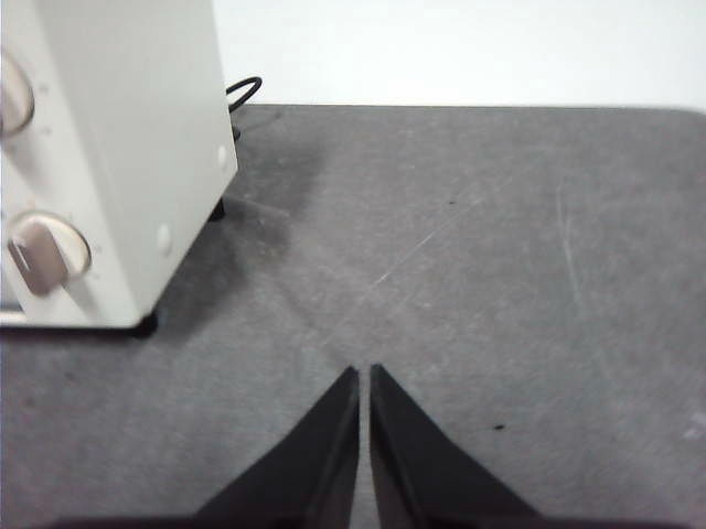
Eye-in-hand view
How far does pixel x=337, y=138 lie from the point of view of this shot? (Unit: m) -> 0.581 m from the camera.
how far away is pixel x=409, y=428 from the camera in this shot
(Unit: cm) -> Depth: 8.8 cm.
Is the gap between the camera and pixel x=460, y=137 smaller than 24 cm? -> no
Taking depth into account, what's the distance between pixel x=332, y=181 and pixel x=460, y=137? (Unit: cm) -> About 18.5 cm, straight-line.
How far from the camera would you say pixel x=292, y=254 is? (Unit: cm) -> Looks like 37.8 cm.
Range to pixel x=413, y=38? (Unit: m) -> Its depth is about 0.631 m.
